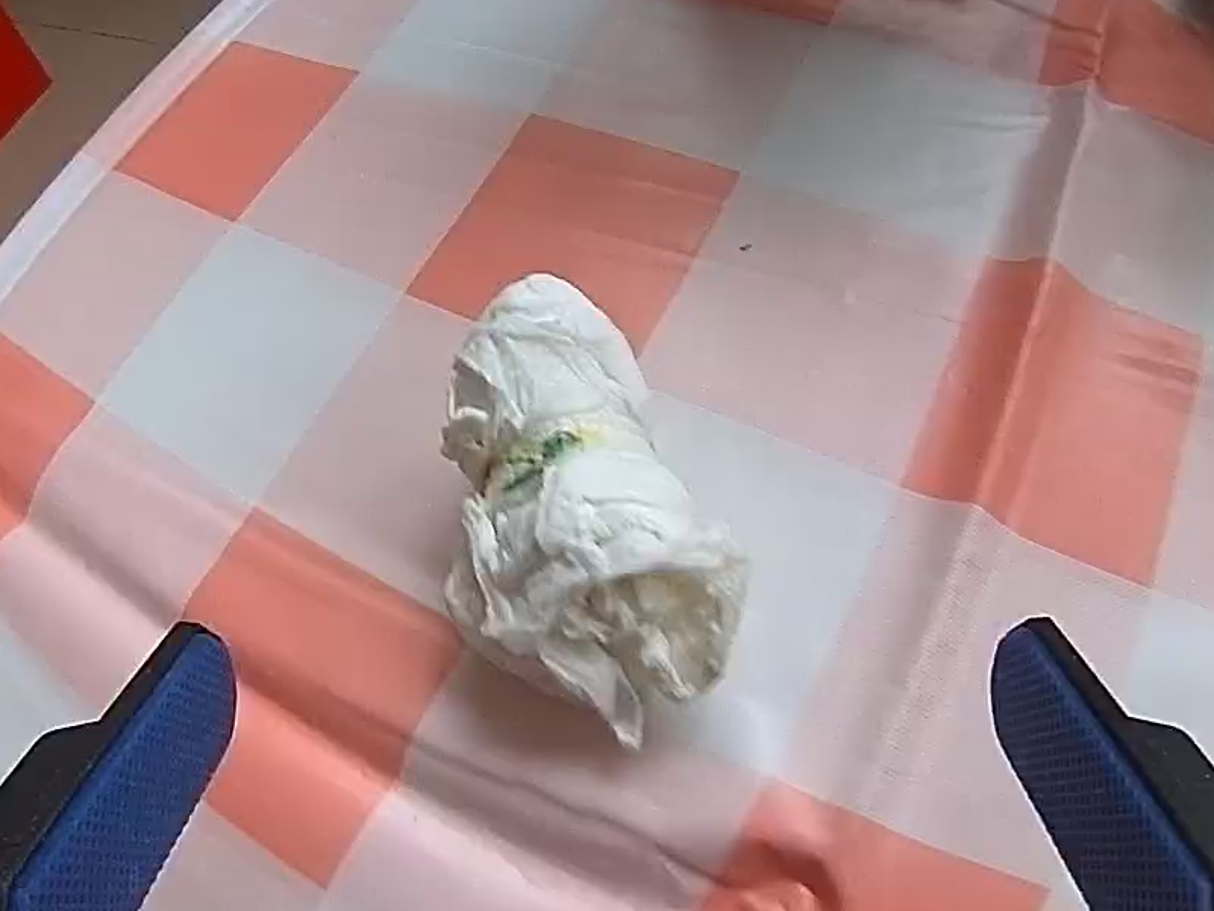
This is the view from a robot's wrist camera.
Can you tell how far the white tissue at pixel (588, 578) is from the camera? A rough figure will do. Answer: I'd estimate 0.13 metres.
